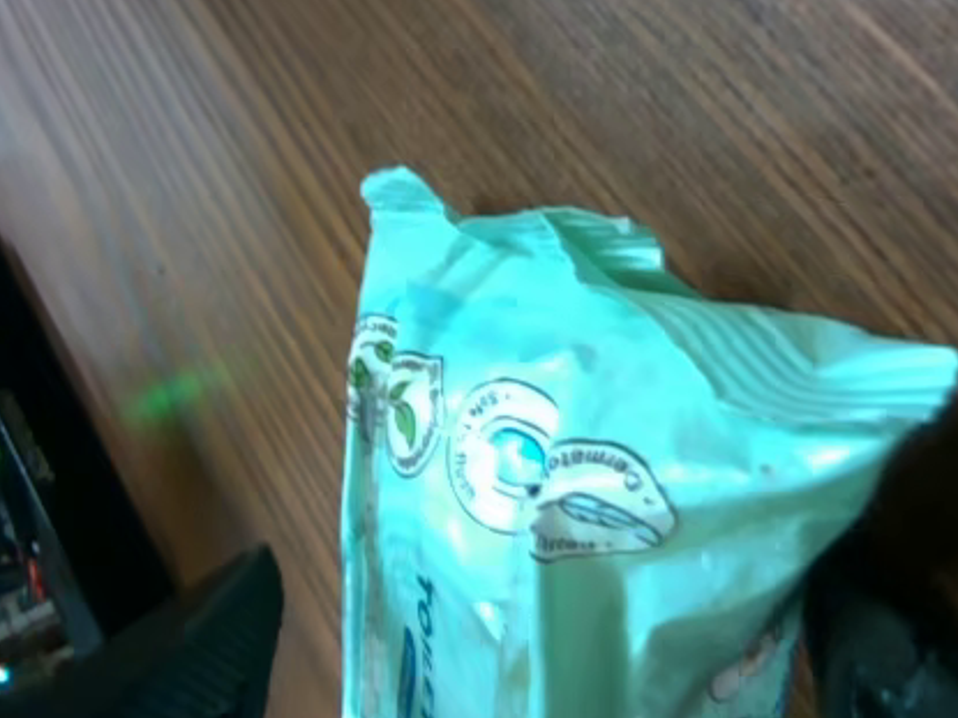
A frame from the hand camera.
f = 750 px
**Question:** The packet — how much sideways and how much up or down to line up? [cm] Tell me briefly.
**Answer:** The offset is 0.6 cm right and 3.9 cm up.

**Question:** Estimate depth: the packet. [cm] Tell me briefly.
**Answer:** It's 5.7 cm away.

